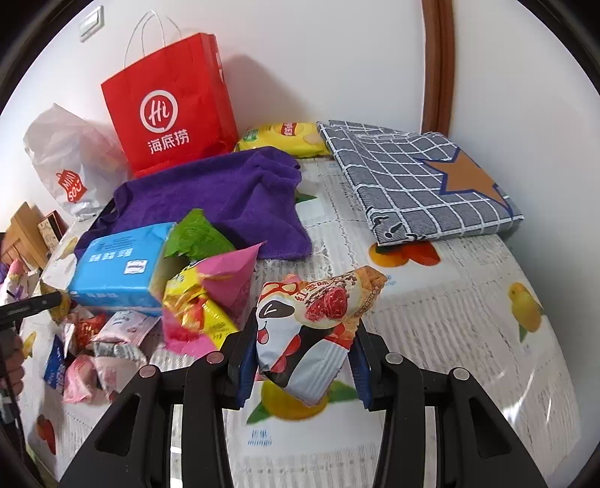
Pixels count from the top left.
Input: Estimate the camera's range to the checked folded cloth near [420, 180]. I need it in cm.
Output: approximately 28.4 cm
Input: what's the real distance the yellow chip bag near [285, 137] to point [482, 242]
I need it in cm.
Output: approximately 36.1 cm
Input: Point [392, 291] further away than the yellow chip bag near [285, 137]? Return a boolean.
Output: false
Input: Let me know the depth of the blue tissue pack near [120, 263]. I need it in cm.
Output: approximately 16.4 cm
Input: Distance of point [134, 141] from the lens (cm)?
Output: approximately 31.7 cm
Input: How far into the scene is point [482, 242], counting from the camera (cm)?
Output: approximately 21.9 cm
Input: Distance, point [304, 96] to point [341, 225] (cm)?
Output: approximately 34.5 cm
